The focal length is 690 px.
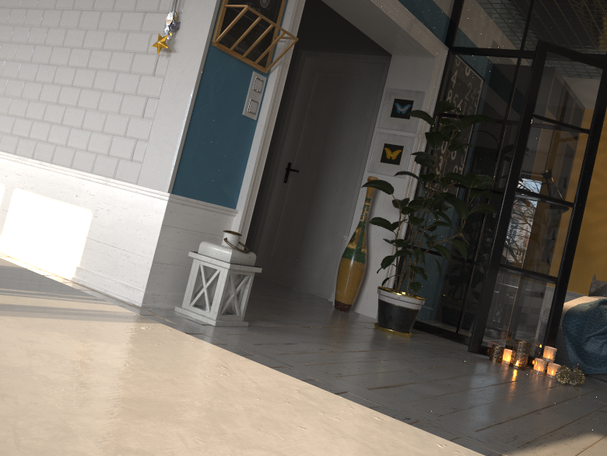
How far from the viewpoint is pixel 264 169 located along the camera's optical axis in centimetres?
685

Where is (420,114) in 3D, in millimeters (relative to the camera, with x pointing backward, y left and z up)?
(-5164, -883, 857)

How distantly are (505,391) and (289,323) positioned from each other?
1276 millimetres

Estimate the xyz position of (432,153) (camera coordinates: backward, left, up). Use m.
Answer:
(-5.81, -1.09, 0.63)

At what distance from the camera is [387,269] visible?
5734 mm

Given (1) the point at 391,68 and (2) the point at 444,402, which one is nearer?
(2) the point at 444,402

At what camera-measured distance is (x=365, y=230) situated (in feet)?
18.5

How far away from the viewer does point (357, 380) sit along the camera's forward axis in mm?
3079

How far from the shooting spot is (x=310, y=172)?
6.70 m

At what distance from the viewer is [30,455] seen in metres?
0.23

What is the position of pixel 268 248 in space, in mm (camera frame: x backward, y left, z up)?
(-6840, 351, -197)

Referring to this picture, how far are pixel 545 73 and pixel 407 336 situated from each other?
7.07 feet

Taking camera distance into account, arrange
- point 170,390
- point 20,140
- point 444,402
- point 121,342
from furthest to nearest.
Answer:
point 20,140
point 444,402
point 121,342
point 170,390

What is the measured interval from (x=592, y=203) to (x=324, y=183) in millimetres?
3131

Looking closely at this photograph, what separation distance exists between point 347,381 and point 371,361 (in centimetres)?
69

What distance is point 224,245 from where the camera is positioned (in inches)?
144

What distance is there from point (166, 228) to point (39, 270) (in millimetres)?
872

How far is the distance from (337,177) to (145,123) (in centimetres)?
310

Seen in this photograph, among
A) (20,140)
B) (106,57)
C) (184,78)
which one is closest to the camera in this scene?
(184,78)

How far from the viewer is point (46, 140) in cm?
412

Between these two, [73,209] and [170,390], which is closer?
[170,390]

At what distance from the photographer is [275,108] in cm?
407

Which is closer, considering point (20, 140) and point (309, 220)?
point (20, 140)
